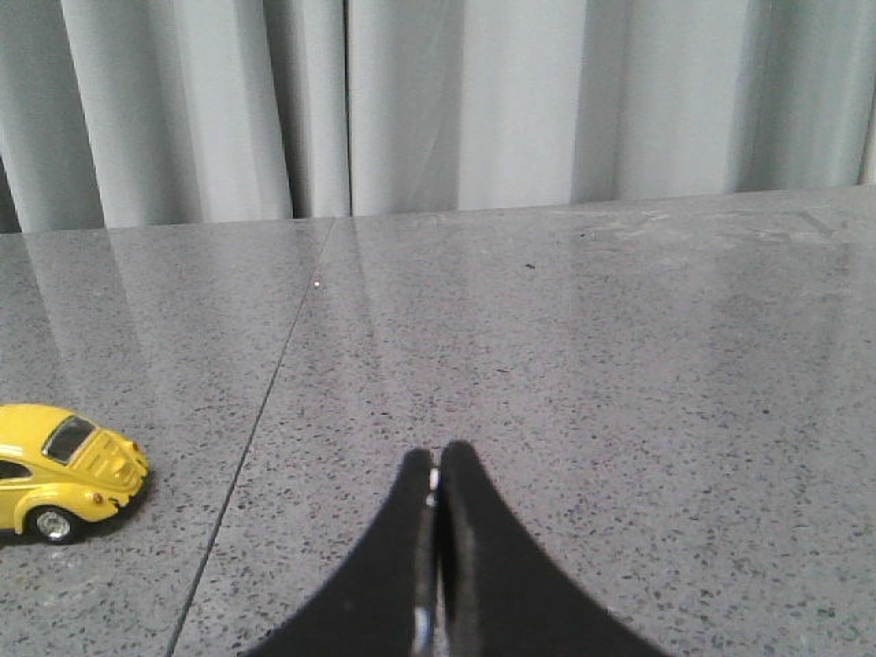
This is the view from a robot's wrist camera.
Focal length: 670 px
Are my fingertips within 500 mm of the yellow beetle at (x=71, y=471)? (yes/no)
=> yes
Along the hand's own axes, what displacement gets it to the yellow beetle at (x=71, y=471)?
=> 136 mm left, 70 mm down, 113 mm forward
